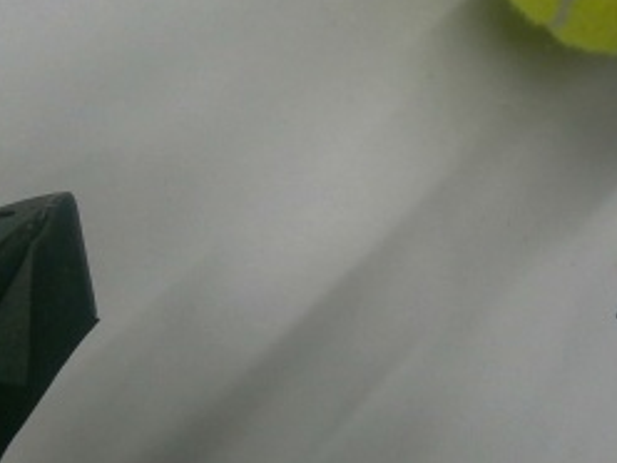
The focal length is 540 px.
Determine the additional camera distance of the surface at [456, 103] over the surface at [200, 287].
roughly 24 millimeters
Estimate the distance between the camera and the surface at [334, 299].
roughly 132 millimeters
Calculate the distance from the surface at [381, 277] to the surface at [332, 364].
roughly 25 millimeters
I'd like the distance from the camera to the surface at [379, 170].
roughly 141 millimeters
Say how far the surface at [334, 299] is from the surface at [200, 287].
roughly 32 millimeters
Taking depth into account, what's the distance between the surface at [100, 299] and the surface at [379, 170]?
roughly 74 millimeters
